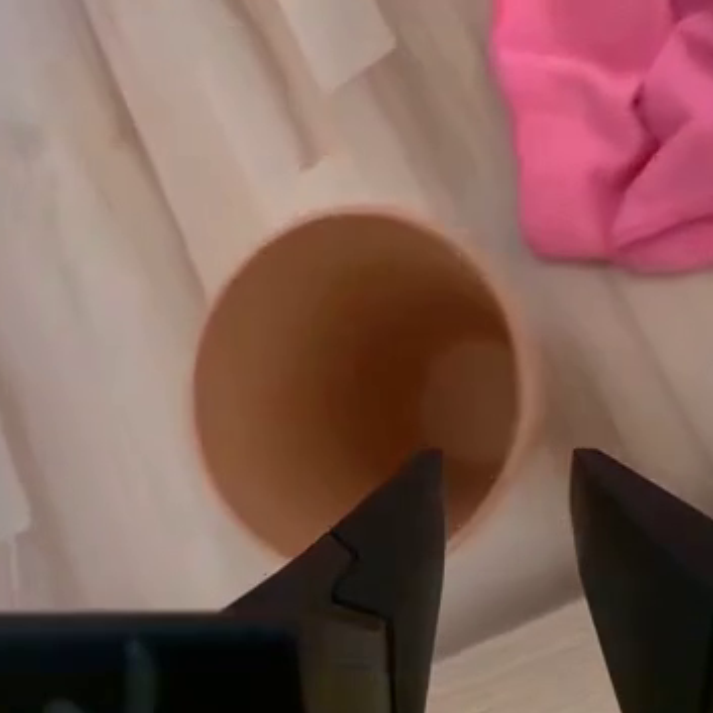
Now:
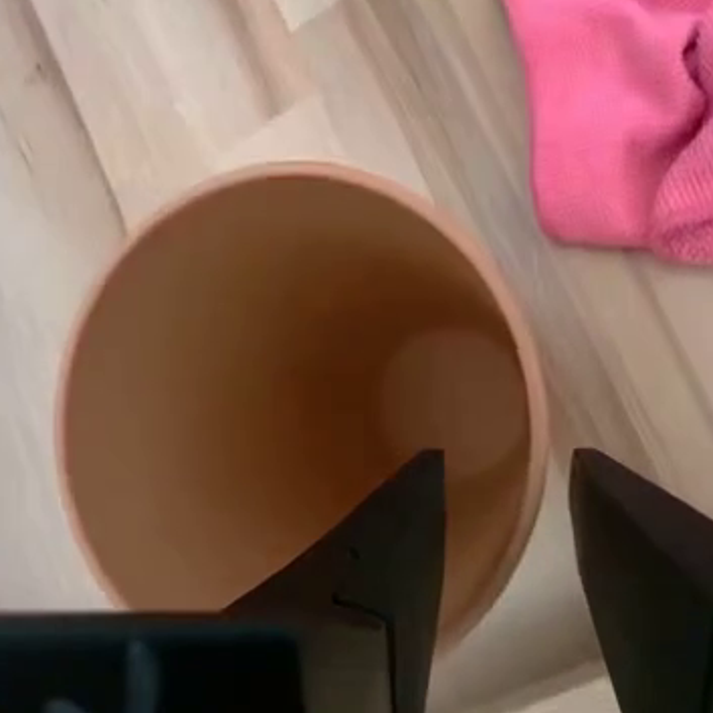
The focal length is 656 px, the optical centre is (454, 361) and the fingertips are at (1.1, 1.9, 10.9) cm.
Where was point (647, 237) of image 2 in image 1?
[609, 250]
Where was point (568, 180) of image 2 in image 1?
[547, 208]
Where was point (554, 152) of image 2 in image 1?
[535, 185]
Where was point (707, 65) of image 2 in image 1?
[651, 114]
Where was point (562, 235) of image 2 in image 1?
[544, 252]
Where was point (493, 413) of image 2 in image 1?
[498, 406]
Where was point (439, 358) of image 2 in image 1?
[458, 363]
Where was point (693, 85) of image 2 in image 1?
[642, 130]
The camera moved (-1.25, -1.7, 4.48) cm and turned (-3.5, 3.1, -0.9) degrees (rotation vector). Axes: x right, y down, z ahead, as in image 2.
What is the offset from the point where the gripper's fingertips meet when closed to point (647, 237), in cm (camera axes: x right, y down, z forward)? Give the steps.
In image 1: (609, 250)
Lens distortion: small
Without the rotation = (609, 250) rotated by (3.5, -3.1, 0.9) degrees = (576, 212)
Disparity in x = 576 - 647 = -71 px
Pixels from centre = 576 - 454 = 122 px
Depth = (focal length * move right - pixels from centre * move ahead) / disparity = (656 * (-1.25) - 122 * 4.48) / (-71) = (-820 - 546.56) / (-71) = -1366.56 / (-71) = 19.2 cm
Right of the camera = (x - centre x) * depth / focal length = (647 - 454) * 19.2 / 656 = 5.6 cm
Down from the camera = (y - centre y) * depth / focal length = (237 - 361) * 19.2 / 656 = -3.6 cm
From the fingertips = (right, down, depth) - fingertips = (5.6, -3.6, 19.2) - (1.1, 1.9, 10.9) = (4.5, -5.5, 8.3) cm
Would closing now pinch that exact spot? no
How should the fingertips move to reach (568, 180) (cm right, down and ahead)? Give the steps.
In image 1: (547, 208)
Lens distortion: small
Without the rotation = (547, 208) rotated by (3.5, -3.1, 0.9) degrees = (515, 167)
Disparity in x = 515 - 568 = -53 px
Pixels from centre = 515 - 454 = 61 px
Depth = (focal length * move right - pixels from centre * move ahead) / disparity = (656 * (-1.25) - 61 * 4.48) / (-53) = (-820 - 273.28) / (-53) = -1093.28 / (-53) = 20.6 cm
Right of the camera = (x - centre x) * depth / focal length = (568 - 454) * 20.6 / 656 = 3.6 cm
Down from the camera = (y - centre y) * depth / focal length = (180 - 361) * 20.6 / 656 = -5.7 cm
From the fingertips = (right, down, depth) - fingertips = (3.6, -5.7, 20.6) - (1.1, 1.9, 10.9) = (2.5, -7.6, 9.7) cm
Would closing now pinch that exact spot? no
